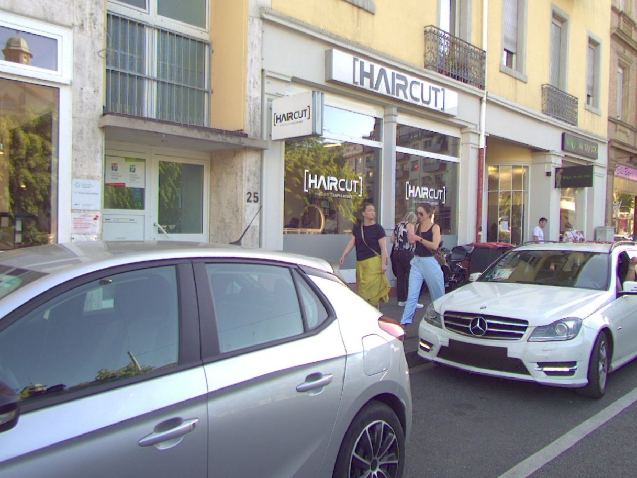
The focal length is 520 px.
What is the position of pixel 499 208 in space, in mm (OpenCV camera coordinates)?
(6059, -1011, 18226)

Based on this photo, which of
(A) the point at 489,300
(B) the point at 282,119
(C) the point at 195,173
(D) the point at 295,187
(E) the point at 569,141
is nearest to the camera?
(A) the point at 489,300

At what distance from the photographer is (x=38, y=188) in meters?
6.87

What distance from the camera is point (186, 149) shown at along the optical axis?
7874 millimetres

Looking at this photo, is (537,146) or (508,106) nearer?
(508,106)

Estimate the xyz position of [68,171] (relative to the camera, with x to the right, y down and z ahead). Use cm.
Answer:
(-292, -75, 580)

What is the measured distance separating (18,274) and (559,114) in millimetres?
16397

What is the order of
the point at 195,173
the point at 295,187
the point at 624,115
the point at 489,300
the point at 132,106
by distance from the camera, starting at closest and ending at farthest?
1. the point at 489,300
2. the point at 132,106
3. the point at 195,173
4. the point at 295,187
5. the point at 624,115

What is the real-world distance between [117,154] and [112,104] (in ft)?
2.16

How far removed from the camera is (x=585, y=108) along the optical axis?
17.3 m

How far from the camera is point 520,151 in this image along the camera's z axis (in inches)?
623

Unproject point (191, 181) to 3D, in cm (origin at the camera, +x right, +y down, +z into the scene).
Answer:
(-214, -92, 855)

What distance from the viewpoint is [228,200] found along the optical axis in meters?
7.87

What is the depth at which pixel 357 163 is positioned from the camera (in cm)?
1045

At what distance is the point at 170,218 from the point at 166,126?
3.03 m

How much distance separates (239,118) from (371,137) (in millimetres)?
3230

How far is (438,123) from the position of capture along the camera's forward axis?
459 inches

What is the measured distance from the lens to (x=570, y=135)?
16267mm

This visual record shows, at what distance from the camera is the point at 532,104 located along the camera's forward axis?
14169 mm

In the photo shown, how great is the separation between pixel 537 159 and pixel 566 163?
78 cm

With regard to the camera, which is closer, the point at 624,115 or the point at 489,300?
the point at 489,300

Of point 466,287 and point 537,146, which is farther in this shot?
point 537,146

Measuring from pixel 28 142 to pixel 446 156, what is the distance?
28.1 ft
